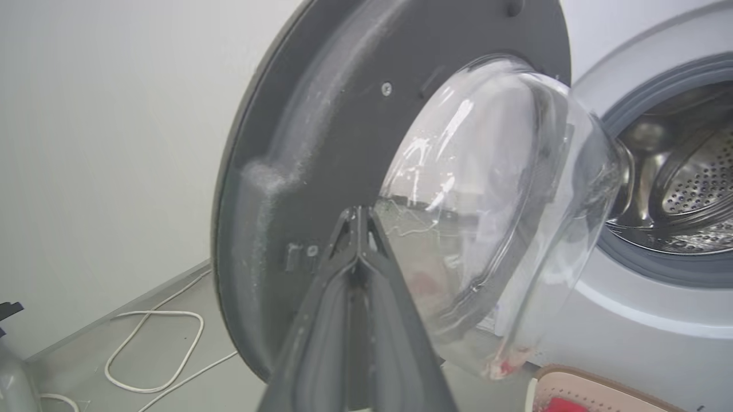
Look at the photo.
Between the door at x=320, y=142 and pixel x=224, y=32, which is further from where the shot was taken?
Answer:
Probably pixel x=224, y=32.
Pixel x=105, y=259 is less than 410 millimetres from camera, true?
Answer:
No.
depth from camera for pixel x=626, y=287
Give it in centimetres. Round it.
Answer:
The camera is 47 centimetres from pixel x=626, y=287.
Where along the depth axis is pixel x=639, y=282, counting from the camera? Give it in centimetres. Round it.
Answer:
46 centimetres.
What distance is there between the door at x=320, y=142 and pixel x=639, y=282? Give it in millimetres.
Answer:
About 614 millimetres apart.
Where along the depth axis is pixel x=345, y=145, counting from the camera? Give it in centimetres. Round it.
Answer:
15 centimetres or so.
